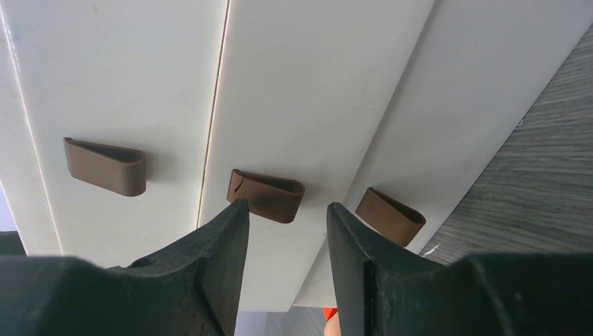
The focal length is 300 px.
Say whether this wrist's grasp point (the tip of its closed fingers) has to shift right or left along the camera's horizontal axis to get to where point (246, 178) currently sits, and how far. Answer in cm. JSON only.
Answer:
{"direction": "left", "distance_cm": 1.9}

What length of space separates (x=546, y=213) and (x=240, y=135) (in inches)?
5.65

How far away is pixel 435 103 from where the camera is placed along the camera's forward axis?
0.455ft

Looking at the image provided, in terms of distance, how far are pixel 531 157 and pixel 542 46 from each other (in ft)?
0.169

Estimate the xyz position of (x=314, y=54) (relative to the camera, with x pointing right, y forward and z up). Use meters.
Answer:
(0.008, 0.115, 0.045)

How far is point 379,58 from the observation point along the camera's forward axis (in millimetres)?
118

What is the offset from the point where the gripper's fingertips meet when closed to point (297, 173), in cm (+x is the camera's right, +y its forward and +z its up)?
(0.5, -0.1, 1.7)

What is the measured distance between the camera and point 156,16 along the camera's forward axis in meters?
0.106

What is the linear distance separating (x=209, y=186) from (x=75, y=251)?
99 millimetres

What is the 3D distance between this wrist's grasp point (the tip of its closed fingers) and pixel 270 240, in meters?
0.038

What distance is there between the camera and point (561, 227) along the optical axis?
0.130 m

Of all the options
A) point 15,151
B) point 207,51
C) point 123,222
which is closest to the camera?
point 207,51

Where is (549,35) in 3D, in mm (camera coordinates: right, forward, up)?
(110, 128, 58)

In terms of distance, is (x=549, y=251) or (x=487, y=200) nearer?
(x=549, y=251)

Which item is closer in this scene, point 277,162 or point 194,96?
point 194,96

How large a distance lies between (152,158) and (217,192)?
0.034 meters

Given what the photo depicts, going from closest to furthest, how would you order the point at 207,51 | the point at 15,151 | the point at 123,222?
the point at 207,51 → the point at 15,151 → the point at 123,222

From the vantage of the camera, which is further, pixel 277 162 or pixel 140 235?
pixel 140 235

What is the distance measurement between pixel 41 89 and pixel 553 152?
0.221 metres

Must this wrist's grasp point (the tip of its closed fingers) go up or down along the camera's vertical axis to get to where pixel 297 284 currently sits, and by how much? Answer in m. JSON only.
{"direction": "down", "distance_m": 0.061}

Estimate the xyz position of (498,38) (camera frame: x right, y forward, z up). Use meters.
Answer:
(0.086, 0.125, 0.055)

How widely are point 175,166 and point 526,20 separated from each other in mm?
162

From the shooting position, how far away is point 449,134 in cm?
15.1

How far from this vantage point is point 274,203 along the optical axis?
0.148 metres

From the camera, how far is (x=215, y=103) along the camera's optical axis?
0.407 ft

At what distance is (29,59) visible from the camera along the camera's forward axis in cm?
11.1

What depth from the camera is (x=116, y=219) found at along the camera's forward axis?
6.31 inches
